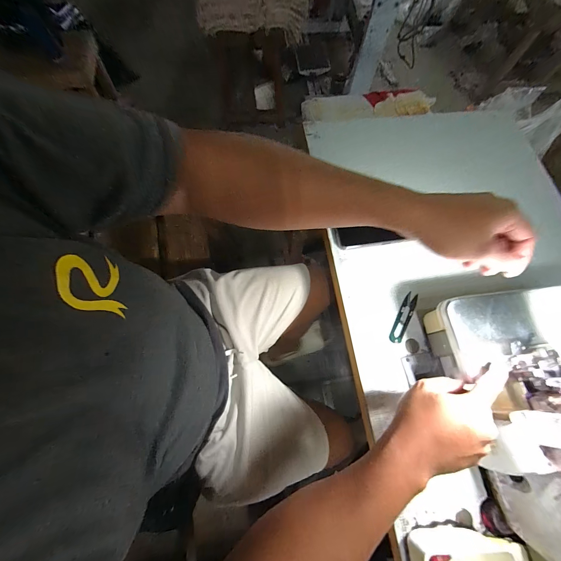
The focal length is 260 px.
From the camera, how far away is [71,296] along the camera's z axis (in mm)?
199

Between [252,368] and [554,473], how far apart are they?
0.423 metres

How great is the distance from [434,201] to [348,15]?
2.153 m

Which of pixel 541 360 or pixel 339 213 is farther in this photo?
pixel 541 360

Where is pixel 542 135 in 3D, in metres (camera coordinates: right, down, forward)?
(0.752, -0.415, 0.748)

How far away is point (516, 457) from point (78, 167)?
540 mm

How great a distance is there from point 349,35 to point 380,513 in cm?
244.5

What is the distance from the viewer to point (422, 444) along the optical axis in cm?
27.4

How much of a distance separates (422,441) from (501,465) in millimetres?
160

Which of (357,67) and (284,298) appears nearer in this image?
(284,298)

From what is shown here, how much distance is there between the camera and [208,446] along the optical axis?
1.438 feet

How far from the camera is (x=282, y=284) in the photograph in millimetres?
541

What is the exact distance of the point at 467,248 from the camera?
25.4 centimetres

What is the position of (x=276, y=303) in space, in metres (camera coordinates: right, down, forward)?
(-0.007, 0.049, 0.550)

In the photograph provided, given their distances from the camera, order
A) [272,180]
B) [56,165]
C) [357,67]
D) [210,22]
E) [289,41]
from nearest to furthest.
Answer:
[56,165], [272,180], [210,22], [289,41], [357,67]

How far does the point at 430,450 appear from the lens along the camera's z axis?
27.2 centimetres

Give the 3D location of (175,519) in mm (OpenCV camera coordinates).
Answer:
(-182, 413, 451)

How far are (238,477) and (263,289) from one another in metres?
0.329

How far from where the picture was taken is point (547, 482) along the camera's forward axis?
0.309 metres

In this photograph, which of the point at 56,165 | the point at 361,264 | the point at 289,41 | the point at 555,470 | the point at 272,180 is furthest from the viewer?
the point at 289,41

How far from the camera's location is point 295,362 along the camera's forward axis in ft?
3.635

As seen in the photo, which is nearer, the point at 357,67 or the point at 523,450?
the point at 523,450

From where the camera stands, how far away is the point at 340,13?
171.7 centimetres
